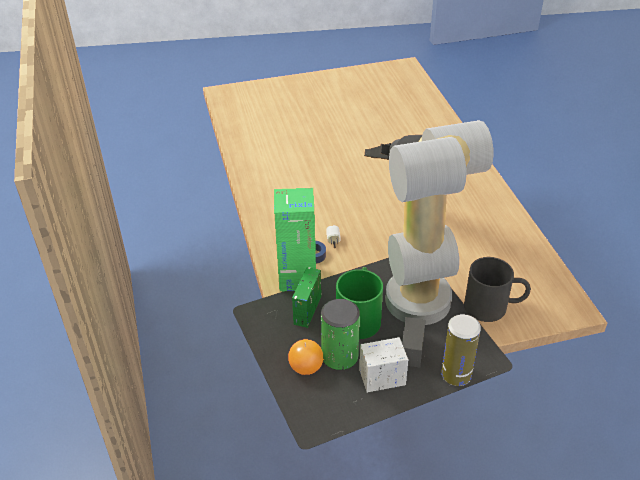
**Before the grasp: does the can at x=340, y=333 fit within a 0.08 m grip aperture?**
Yes

